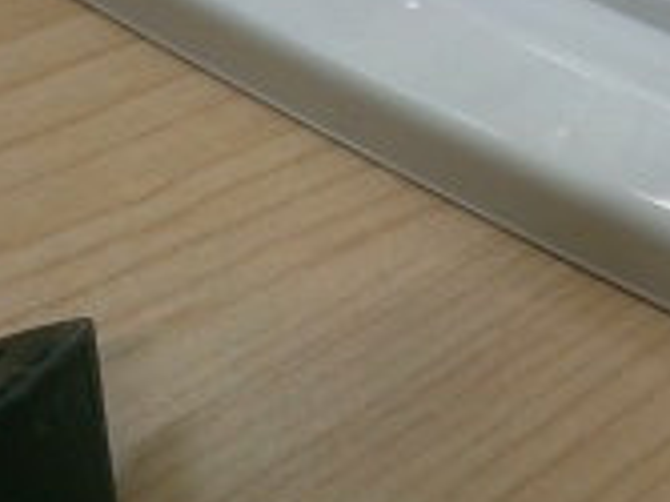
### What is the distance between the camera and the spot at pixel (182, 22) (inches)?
5.2

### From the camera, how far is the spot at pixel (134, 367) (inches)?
4.4

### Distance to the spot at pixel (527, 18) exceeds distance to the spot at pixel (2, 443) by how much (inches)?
2.0

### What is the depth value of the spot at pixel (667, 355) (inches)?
4.1

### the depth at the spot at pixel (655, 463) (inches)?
3.8

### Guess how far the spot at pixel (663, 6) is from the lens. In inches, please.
4.7

